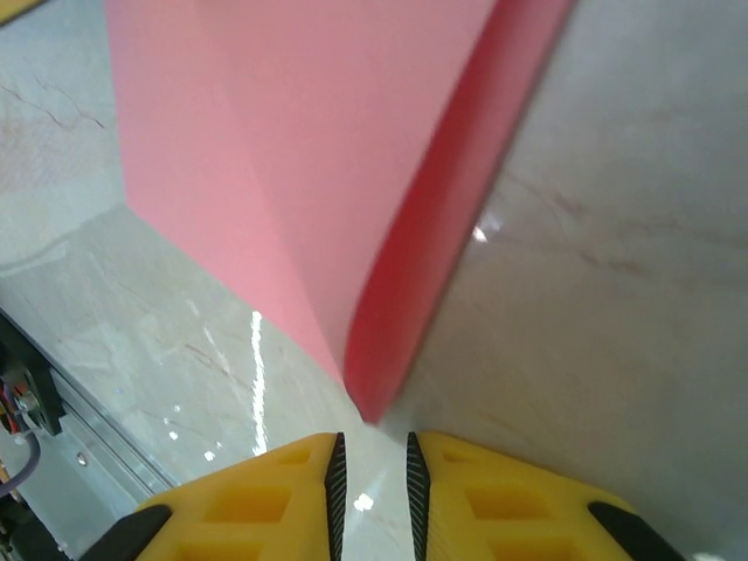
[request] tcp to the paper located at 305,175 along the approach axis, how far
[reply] Still 1.5 cm.
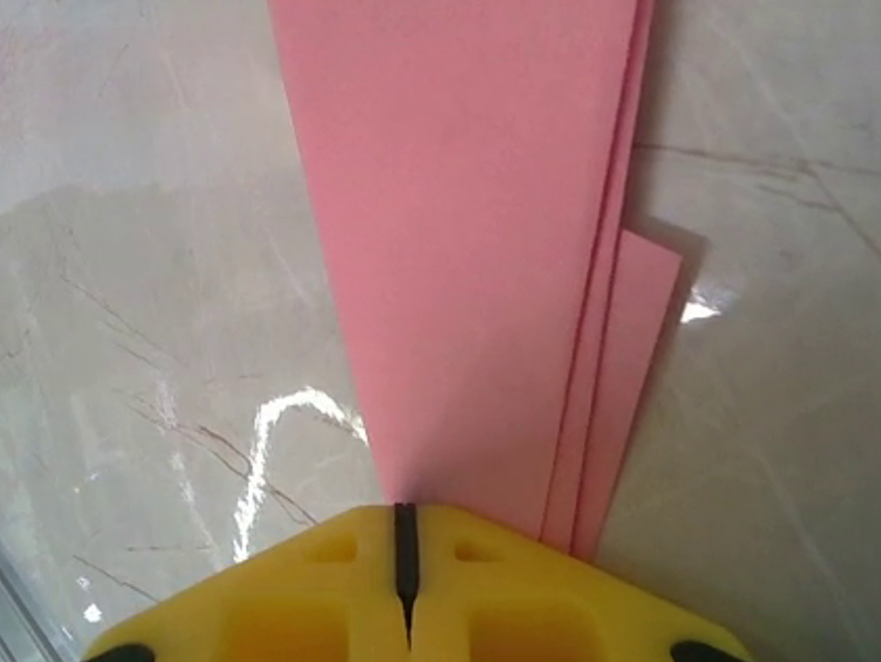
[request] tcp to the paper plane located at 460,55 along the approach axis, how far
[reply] Still 0.5 cm.
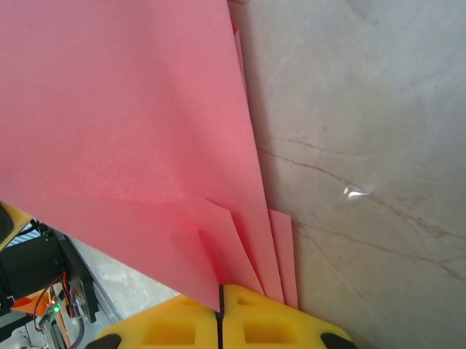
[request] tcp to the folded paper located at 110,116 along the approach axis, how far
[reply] Still 1.2 cm.
